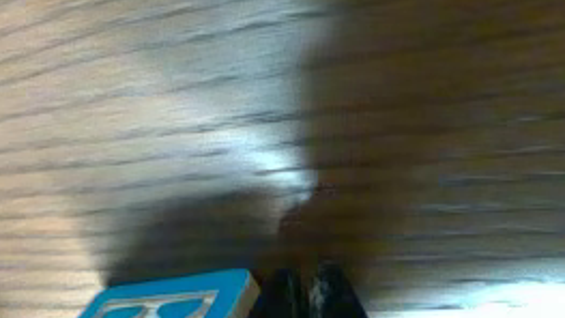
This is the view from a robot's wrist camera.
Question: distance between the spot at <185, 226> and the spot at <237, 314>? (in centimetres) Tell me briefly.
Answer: Looks like 1.5cm.

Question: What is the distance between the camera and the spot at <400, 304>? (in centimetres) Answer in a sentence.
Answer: The camera is 9.7cm from the spot at <400, 304>.

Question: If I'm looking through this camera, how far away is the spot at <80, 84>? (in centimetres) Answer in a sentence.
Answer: The spot at <80, 84> sits about 9.5cm away.

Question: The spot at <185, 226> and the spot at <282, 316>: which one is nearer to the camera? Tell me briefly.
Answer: The spot at <282, 316>, I think.

